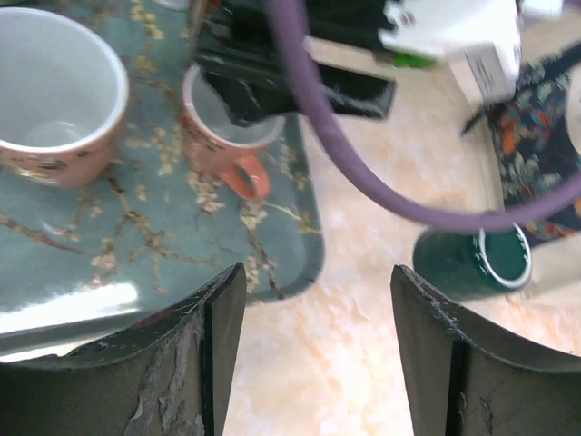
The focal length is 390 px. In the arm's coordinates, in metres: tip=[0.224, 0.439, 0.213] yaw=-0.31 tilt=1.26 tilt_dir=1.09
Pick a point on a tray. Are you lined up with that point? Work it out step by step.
Tray: pixel (63, 236)
Spot straight below the gripper: (205, 320)
Gap right in the picture ≈ -0.106 m
Gap up in the picture ≈ 0.052 m
Picture right, in the arm's axes = (cos(yaw), sin(yaw)) = (cos(-0.31), sin(-0.31)) = (0.952, -0.305)
Picture up, in the arm's axes = (-sin(yaw), cos(yaw)) = (0.305, 0.952)
Move = gap right * picture right + gap up * picture up = -0.106 * (0.952, -0.305) + 0.052 * (0.305, 0.952) = (-0.085, 0.082) m
Target = tip + move = (0.224, 0.439) + (-0.085, 0.082) = (0.139, 0.521) m
Distance to move = sqrt((-0.085)^2 + 0.082^2) = 0.118 m
Lined up (within 0.02 m)? 0.118 >= 0.02, so no
